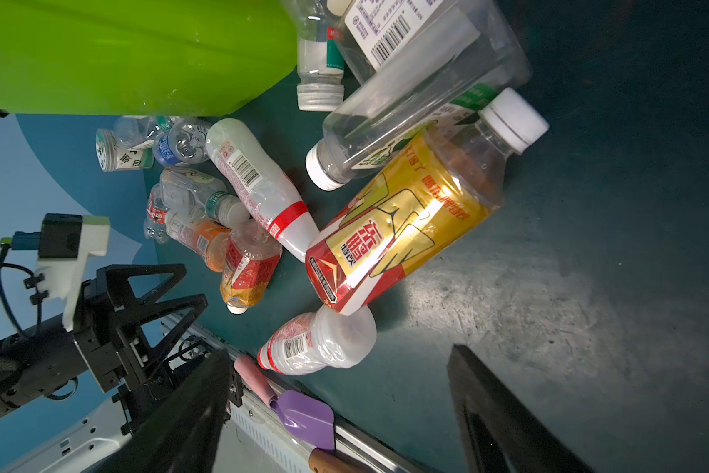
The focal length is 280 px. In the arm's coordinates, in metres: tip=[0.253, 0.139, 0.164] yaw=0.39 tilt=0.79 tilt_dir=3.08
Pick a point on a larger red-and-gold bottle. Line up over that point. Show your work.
Larger red-and-gold bottle: at (401, 228)
Spot straight below the gripper: (468, 249)
Offset right in the picture ≈ -0.022 m
Offset up in the picture ≈ 0.023 m
Picture right, in the arm's axes = (cos(yaw), sin(yaw)) = (cos(0.39), sin(0.39)) = (0.925, 0.380)
Picture up, in the arm's axes = (-sin(yaw), cos(yaw)) = (-0.380, 0.925)
Move = offset right × picture right + offset up × picture up = -0.022 × (0.925, 0.380) + 0.023 × (-0.380, 0.925) = (-0.029, 0.013) m
New position = tip + move = (0.253, 0.139) + (-0.029, 0.013) = (0.224, 0.152) m
Length of the move = √((-0.029)² + 0.013²) = 0.032 m
Lined up to begin with (within 0.02 m)? 0.032 ≥ 0.02, so no
